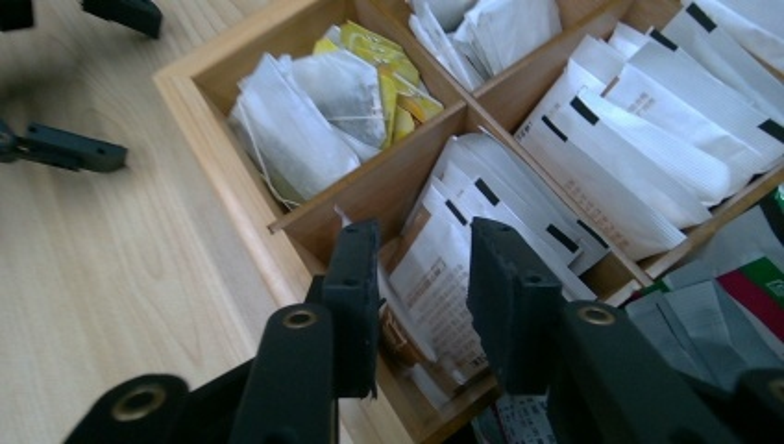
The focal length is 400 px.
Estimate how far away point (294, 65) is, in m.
0.144
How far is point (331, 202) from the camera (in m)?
0.119
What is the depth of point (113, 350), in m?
0.187
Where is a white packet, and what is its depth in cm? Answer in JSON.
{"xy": [635, 226], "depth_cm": 10.4}
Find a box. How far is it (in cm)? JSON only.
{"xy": [287, 235], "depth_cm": 11.5}
